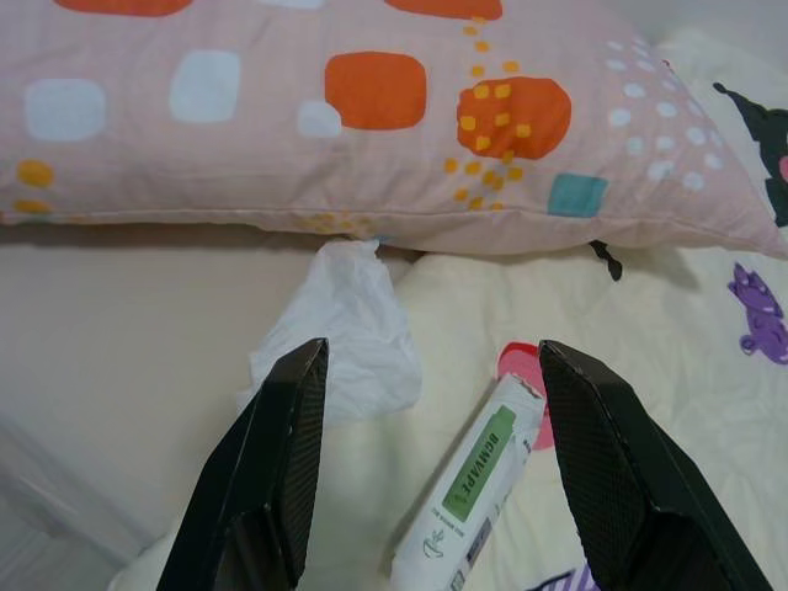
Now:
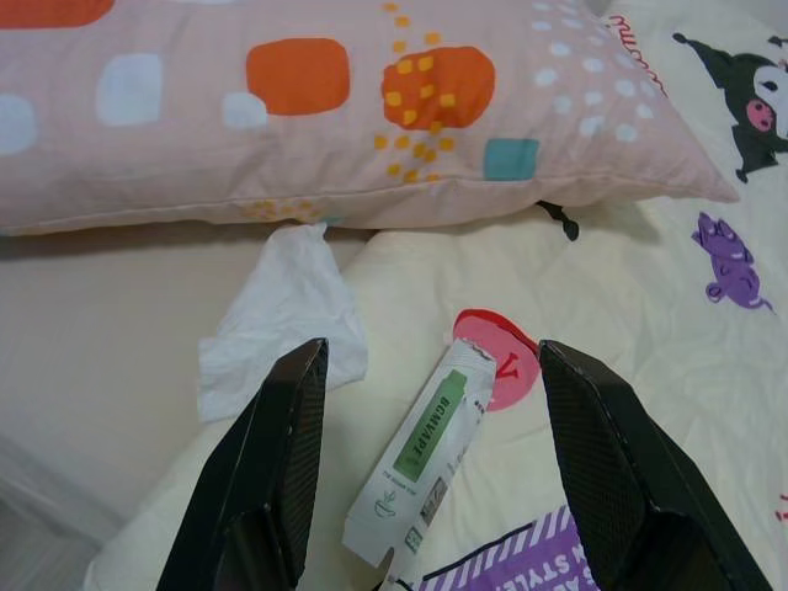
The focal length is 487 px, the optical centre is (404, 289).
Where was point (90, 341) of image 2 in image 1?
[124, 340]
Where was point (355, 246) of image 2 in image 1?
[403, 267]
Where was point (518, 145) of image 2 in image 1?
[586, 183]
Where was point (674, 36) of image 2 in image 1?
[714, 85]
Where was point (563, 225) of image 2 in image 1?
[608, 265]
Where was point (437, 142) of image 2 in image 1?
[506, 171]
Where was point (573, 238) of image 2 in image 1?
[616, 278]
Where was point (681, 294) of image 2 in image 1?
[717, 344]
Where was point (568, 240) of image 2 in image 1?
[611, 280]
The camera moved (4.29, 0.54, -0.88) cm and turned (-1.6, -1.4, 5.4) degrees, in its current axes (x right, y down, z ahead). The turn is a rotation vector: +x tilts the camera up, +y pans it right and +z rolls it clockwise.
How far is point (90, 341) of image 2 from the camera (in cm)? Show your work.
Same point in image 1: (124, 340)
Lens distortion: too large to triangulate
Depth by eye ≈ 32.2 cm
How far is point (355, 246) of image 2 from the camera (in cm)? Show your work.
Same point in image 1: (403, 267)
Lens distortion: small
With the camera's turn undone = (403, 267) rotated by (1.6, 1.4, -5.4) degrees = (412, 253)
Shift in x = 412 - 355 = 57 px
Pixels from centre = 412 - 404 = 8 px
Depth = (focal length · move right - pixels from centre · move ahead) / shift = (487 · 4.29 - 8 · (-0.88)) / 57 = (2089.23 - (-7.04)) / 57 = 2096.27 / 57 = 36.8 cm
